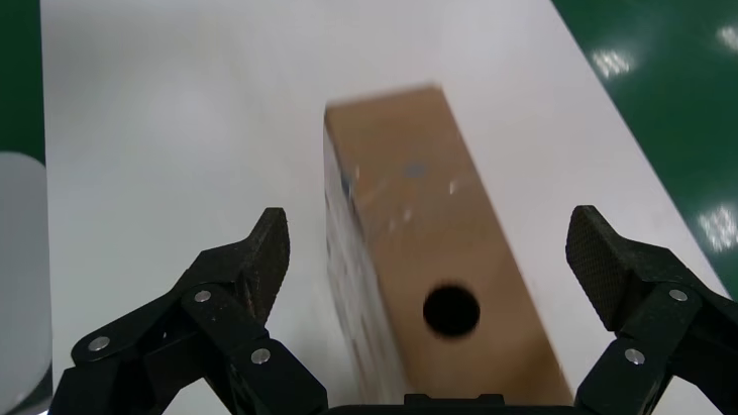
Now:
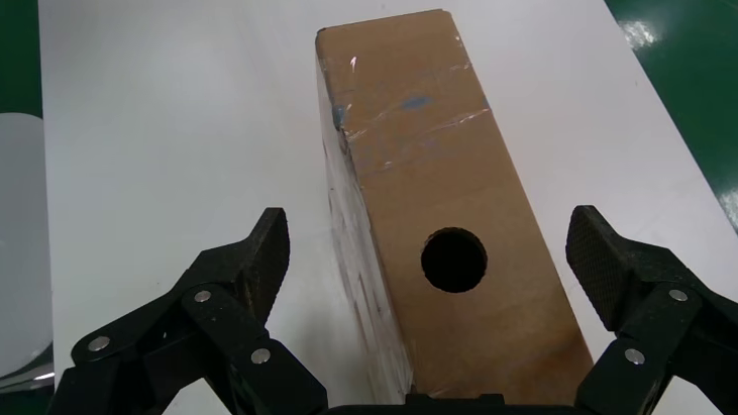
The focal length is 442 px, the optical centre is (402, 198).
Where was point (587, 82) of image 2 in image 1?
[564, 118]
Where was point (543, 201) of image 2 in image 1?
[527, 233]
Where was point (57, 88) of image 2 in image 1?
[62, 138]
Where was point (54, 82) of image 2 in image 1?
[59, 132]
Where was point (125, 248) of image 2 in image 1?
[129, 291]
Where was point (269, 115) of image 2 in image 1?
[265, 158]
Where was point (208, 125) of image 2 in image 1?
[207, 170]
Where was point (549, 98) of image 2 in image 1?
[529, 134]
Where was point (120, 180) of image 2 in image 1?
[123, 225]
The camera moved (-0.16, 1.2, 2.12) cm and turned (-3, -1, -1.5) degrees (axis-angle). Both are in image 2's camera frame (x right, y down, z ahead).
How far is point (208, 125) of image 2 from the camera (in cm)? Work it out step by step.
Match in image 1: (207, 170)
Lens distortion: small
Without the rotation = (207, 170) rotated by (3, 1, 1.5) degrees = (216, 142)
Parallax in y = 142 − 125 = 17 px
Pixels from centre = 142 − 198 = -56 px
Depth = (focal length × move down − pixels from centre × move ahead) / parallax = (442 × 1.2 − (-56) × 2.12) / 17 = (530.4 − (-118.72)) / 17 = 649.12 / 17 = 38.2 cm
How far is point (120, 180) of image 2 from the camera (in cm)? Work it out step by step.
Match in image 1: (123, 225)
Lens distortion: small
Without the rotation = (123, 225) rotated by (3, 1, 1.5) degrees = (134, 195)
Parallax in y = 195 − 180 = 15 px
Pixels from centre = 195 − 198 = -3 px
Depth = (focal length × move down − pixels from centre × move ahead) / parallax = (442 × 1.2 − (-3) × 2.12) / 15 = (530.4 − (-6.36)) / 15 = 536.76 / 15 = 35.8 cm
